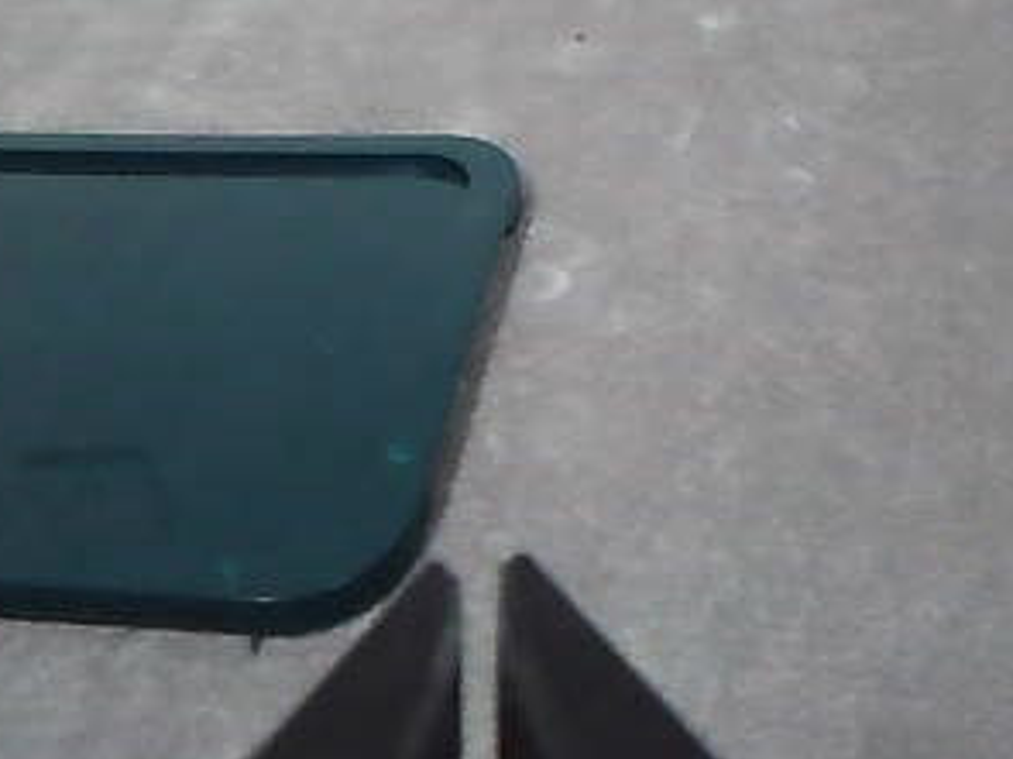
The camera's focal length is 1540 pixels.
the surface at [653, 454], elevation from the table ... 0.00 meters
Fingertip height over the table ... 0.12 meters
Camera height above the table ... 0.21 meters
